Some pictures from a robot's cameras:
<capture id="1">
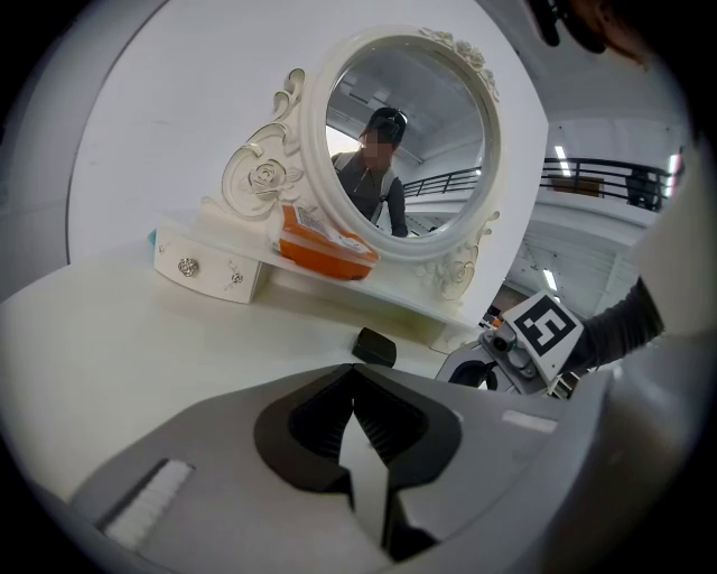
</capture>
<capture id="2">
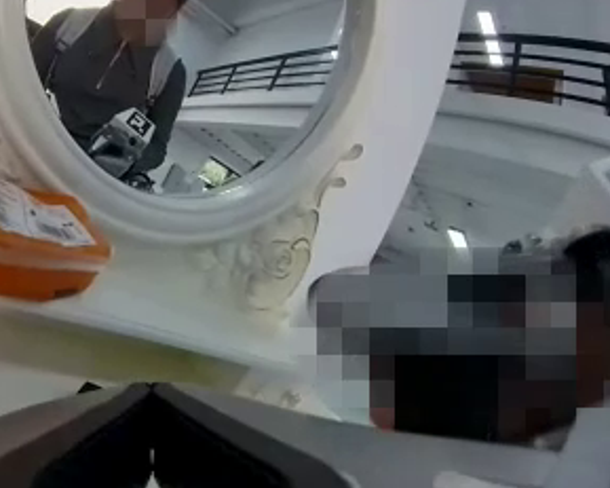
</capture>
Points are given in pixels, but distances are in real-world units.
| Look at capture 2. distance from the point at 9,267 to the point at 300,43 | 5.022 m |
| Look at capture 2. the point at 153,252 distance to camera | 0.338 m |
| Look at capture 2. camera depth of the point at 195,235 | 0.360 m |
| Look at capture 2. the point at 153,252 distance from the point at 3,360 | 0.201 m |
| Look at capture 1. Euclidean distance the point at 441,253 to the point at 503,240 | 0.316 m |
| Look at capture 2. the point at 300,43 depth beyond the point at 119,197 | 4.003 m |
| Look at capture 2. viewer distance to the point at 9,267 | 0.129 m |
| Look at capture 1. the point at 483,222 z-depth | 0.380 m |
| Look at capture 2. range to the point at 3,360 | 0.178 m |
